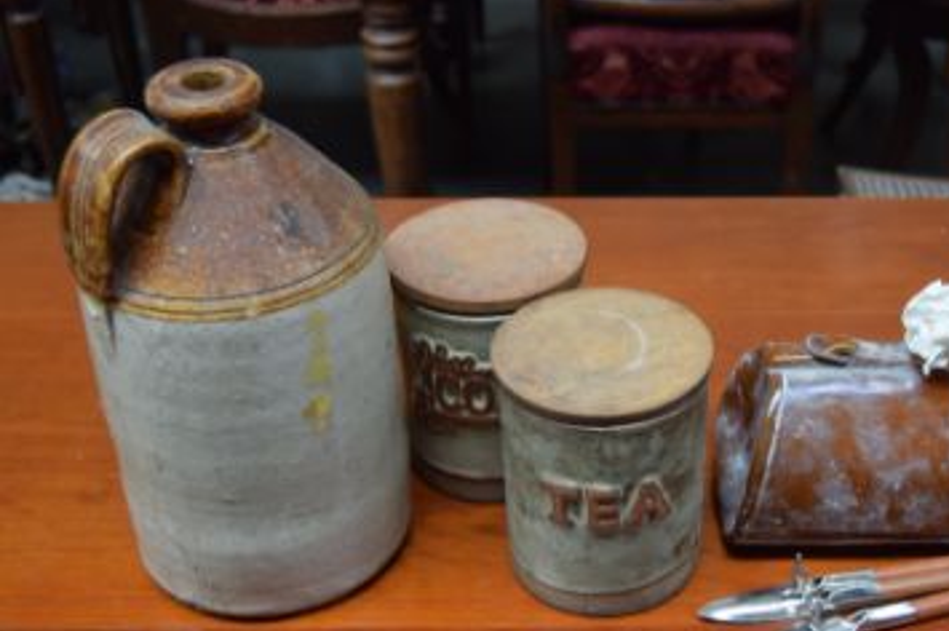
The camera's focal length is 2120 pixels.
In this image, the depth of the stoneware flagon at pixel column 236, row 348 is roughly 1.12 m.
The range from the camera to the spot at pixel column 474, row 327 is 1.25 m.
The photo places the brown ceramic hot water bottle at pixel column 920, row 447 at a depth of 1.25 m.
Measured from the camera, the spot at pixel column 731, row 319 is 1.50 m away.
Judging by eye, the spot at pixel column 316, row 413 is 1.16 m from the camera.
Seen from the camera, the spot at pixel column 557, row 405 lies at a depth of 1.15 m.
